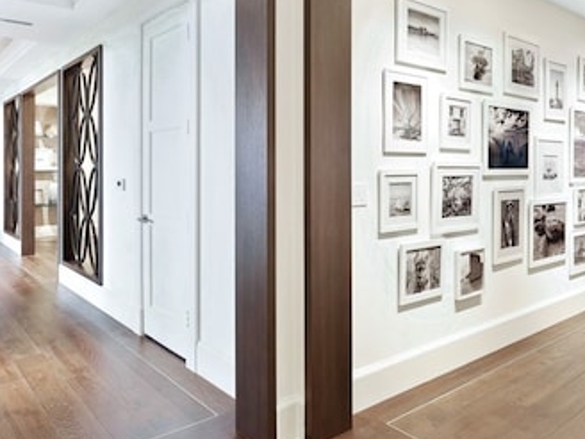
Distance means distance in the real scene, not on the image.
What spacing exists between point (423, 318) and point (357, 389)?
0.68 meters

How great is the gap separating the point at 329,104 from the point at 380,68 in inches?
26.0

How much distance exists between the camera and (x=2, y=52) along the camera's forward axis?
616 centimetres

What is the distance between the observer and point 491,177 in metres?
3.68

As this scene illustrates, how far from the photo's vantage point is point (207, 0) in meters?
2.97

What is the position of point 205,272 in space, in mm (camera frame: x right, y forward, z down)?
(-543, 3174, 315)

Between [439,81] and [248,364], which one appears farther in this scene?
[439,81]

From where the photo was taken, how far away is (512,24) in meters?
3.76

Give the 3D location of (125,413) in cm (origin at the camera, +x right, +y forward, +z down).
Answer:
(-90, 281, 103)

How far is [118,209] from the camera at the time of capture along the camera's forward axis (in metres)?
4.44

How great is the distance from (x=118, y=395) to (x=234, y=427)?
0.80 metres

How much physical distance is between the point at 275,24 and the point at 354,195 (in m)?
0.99

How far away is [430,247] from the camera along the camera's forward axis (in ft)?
10.6

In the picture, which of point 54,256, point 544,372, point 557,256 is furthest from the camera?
point 54,256

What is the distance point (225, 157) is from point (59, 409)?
165 cm

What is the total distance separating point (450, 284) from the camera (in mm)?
3396

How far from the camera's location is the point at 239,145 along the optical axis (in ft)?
8.09

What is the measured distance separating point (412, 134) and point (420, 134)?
7 centimetres

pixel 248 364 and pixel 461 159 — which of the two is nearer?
pixel 248 364

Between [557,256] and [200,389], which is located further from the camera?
[557,256]

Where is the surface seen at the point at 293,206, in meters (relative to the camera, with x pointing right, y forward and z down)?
(0.00, 2.40, -0.07)

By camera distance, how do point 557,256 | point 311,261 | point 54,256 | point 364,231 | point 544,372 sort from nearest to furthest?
point 311,261, point 364,231, point 544,372, point 557,256, point 54,256

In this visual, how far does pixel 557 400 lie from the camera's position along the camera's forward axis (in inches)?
119
